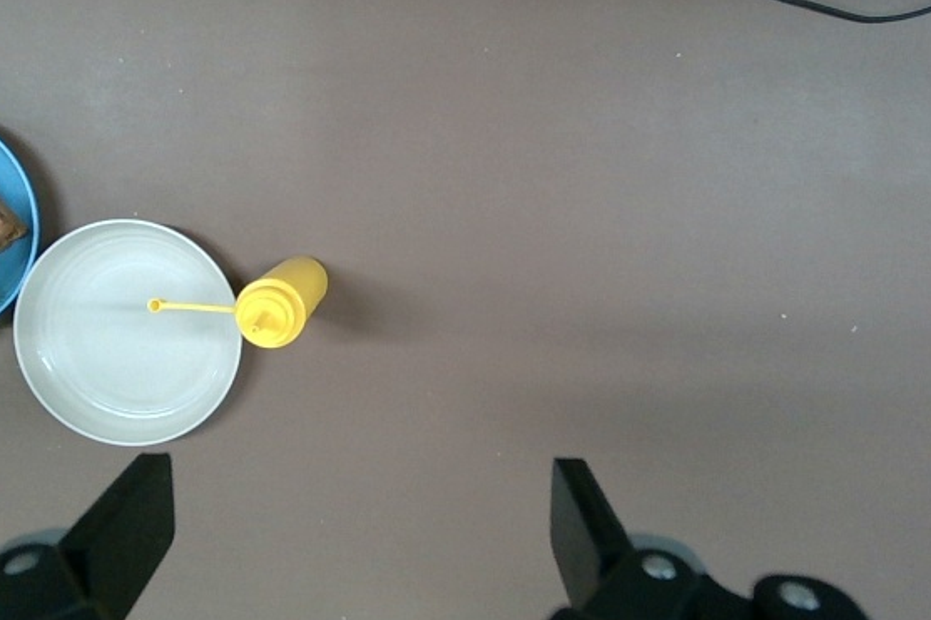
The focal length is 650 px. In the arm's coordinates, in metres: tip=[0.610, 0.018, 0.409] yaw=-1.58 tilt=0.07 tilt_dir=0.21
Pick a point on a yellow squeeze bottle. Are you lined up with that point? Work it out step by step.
Yellow squeeze bottle: at (274, 308)
Where the gripper would land: (401, 282)
Error right in the image ≈ -0.081 m
Error up in the image ≈ 0.001 m
Image right, in the arm's axes = (cos(yaw), sin(yaw)) = (cos(-1.58), sin(-1.58)) = (-0.009, -1.000)
Image up, in the arm's axes = (-sin(yaw), cos(yaw)) = (1.000, -0.009)
Move = error right × image right + error up × image up = -0.081 × (-0.009, -1.000) + 0.001 × (1.000, -0.009) = (0.002, 0.081) m
Goal = tip + move = (0.610, 0.018) + (0.002, 0.081) = (0.612, 0.099) m
Length of the move = √(0.002² + 0.081²) = 0.081 m
Lined up (within 0.02 m)? 0.081 ≥ 0.02, so no
